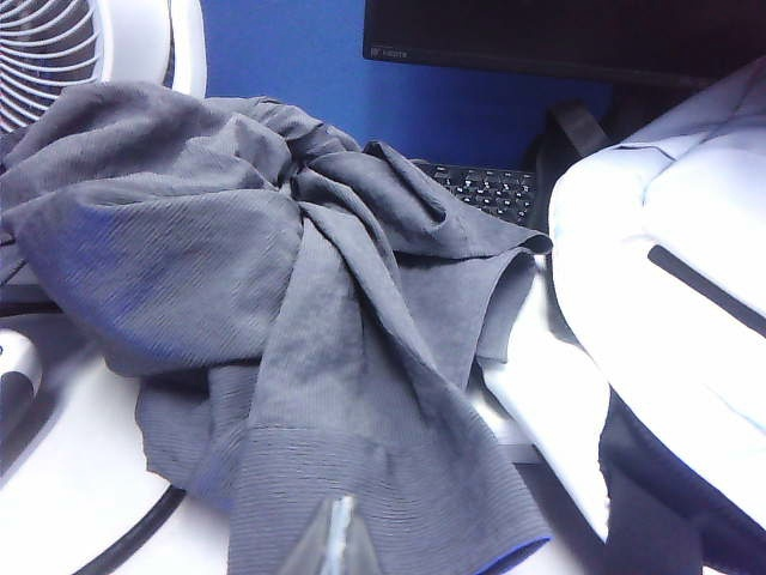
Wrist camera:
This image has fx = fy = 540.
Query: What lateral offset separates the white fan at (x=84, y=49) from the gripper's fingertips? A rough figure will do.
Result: left 192mm
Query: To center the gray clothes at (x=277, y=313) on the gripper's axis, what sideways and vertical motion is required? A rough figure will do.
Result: left 47mm, then down 55mm
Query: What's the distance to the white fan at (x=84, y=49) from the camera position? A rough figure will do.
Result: ~349mm
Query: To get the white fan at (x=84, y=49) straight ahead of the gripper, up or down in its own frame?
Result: up
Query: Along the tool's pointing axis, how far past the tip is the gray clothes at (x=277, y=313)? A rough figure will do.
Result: ~153mm
